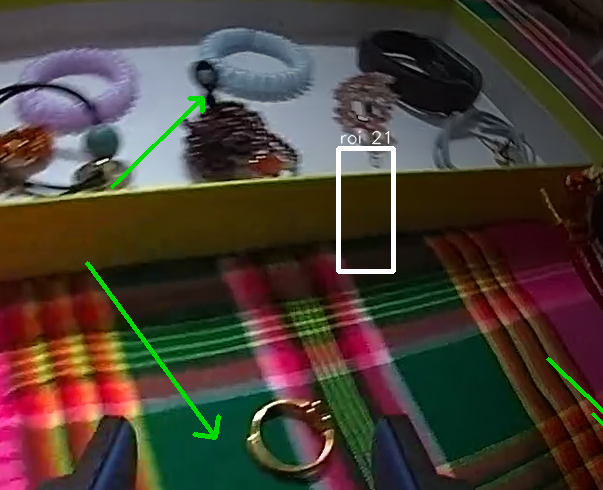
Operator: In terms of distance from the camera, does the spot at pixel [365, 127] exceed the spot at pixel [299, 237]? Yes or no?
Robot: Yes.
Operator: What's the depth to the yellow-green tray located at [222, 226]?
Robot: Approx. 6.5 inches.
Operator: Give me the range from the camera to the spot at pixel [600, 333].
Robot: Approx. 7.7 inches.
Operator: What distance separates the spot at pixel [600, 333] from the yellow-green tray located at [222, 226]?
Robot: Approx. 5.8 inches.
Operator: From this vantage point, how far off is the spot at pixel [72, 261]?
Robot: Approx. 6.1 inches.
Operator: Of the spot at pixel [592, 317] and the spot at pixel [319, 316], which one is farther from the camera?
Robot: The spot at pixel [592, 317].
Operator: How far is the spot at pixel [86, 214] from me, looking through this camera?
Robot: Approx. 5.6 inches.
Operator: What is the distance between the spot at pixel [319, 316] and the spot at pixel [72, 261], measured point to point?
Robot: Approx. 2.9 inches.
